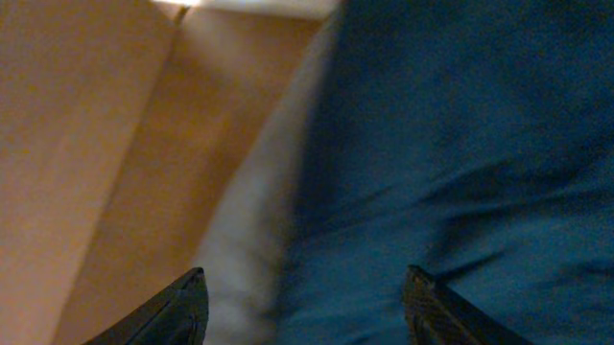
[INFO] distance camera to pixel x=250, y=115: 11.3 inches
[INFO] pixel x=453, y=285 z-depth: 6.2 inches
[INFO] pixel x=84, y=99 distance to camera: 10.2 inches
[INFO] greater camera distance (pixel x=114, y=320, pixel x=491, y=148): pixel x=114, y=320
